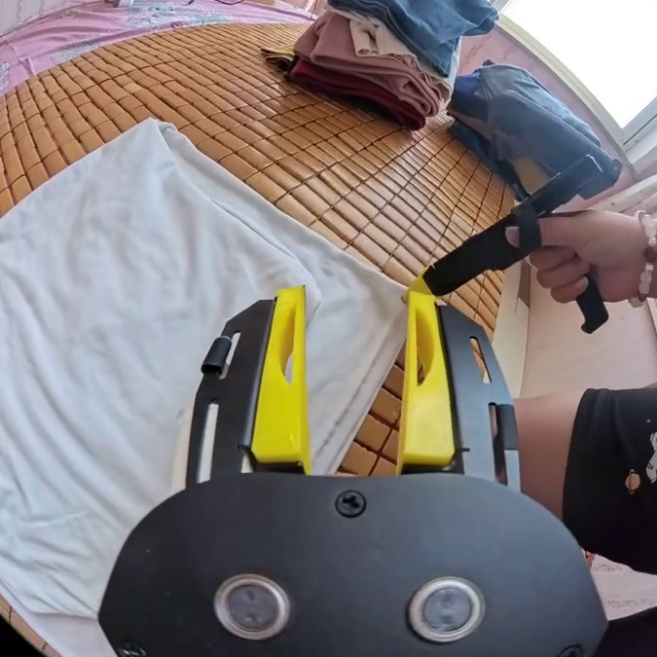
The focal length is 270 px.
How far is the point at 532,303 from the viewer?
117.1 centimetres

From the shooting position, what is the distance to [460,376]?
79 mm

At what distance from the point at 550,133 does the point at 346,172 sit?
1.364 ft

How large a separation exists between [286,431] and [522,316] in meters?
1.423

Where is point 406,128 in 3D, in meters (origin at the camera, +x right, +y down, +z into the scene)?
(0.131, -0.347, 0.384)

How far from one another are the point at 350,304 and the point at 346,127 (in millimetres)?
277

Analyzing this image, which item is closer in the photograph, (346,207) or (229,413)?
(229,413)

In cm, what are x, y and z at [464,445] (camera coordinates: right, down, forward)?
(3.4, 3.2, 6.3)

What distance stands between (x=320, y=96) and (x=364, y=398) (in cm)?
43.7

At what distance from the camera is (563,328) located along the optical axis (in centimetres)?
90.9

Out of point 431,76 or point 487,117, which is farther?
point 487,117

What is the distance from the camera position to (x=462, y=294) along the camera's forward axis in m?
0.288

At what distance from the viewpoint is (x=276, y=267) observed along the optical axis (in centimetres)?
21.4

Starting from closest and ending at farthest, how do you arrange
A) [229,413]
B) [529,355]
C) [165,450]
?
[229,413] → [165,450] → [529,355]

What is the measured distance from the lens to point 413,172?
339 millimetres

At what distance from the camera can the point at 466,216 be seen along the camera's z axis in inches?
13.86

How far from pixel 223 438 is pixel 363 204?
275mm

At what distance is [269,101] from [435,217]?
284 mm

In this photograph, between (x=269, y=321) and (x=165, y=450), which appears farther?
(x=165, y=450)

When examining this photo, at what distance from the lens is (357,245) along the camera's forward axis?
0.256 meters

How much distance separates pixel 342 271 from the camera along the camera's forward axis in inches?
9.37

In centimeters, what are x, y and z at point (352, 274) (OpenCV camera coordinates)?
(2.2, -4.8, 24.2)

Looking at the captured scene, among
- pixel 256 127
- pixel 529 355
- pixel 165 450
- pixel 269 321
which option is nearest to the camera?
pixel 269 321
